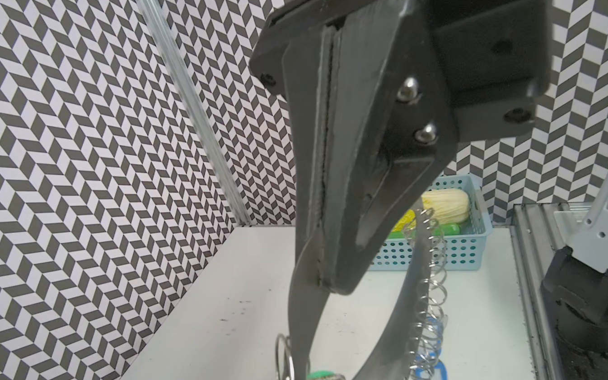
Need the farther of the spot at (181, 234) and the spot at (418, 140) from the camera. the spot at (181, 234)
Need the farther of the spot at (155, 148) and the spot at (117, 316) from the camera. the spot at (155, 148)
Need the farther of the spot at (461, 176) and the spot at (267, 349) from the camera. the spot at (461, 176)
